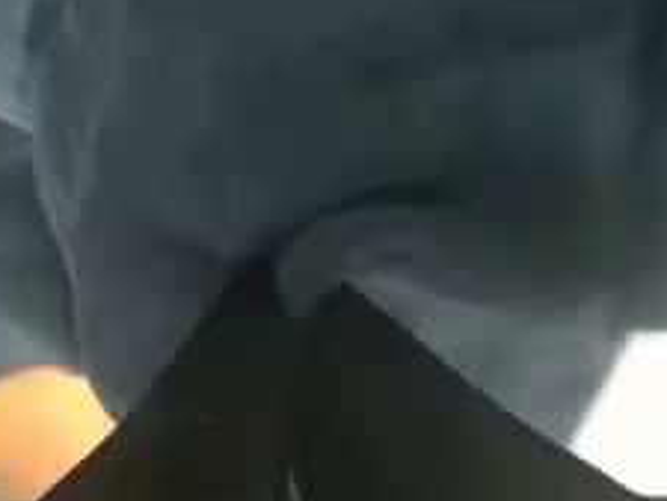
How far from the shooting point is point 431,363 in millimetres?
82

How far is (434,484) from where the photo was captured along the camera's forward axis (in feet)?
0.21

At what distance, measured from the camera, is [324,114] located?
108 mm

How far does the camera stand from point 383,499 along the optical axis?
69 mm

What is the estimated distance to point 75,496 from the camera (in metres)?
0.06

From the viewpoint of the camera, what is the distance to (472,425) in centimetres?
7.2

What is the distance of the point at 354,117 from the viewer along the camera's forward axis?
0.356ft

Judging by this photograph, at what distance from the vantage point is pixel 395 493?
67 millimetres

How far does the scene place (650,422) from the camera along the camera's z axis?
0.45m
